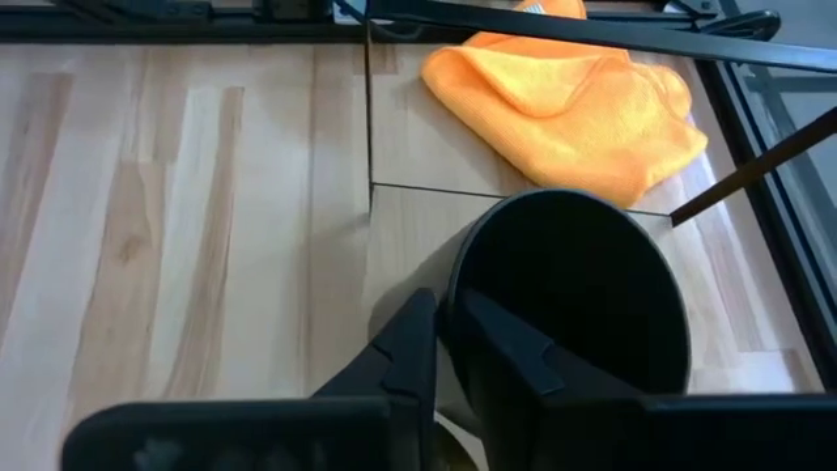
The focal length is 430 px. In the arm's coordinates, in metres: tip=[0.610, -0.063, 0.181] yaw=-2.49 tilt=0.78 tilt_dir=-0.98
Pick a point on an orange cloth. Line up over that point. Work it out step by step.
Orange cloth: pixel (580, 111)
Spot straight below the gripper: (418, 377)
Gap right in the picture ≈ 0.127 m
Gap up in the picture ≈ 0.198 m
Picture right, in the arm's axes = (cos(yaw), sin(yaw)) = (cos(-2.49), sin(-2.49)) = (-0.795, -0.606)
Picture up, in the arm's axes = (-sin(yaw), cos(yaw)) = (0.606, -0.795)
Move = gap right × picture right + gap up × picture up = 0.127 × (-0.795, -0.606) + 0.198 × (0.606, -0.795) = (0.019, -0.234) m
New position = tip + move = (0.610, -0.063) + (0.019, -0.234) = (0.629, -0.297) m
Distance to move = √(0.019² + (-0.234)²) = 0.235 m
Lined up to begin with (within 0.02 m)? 0.235 ≥ 0.02, so no
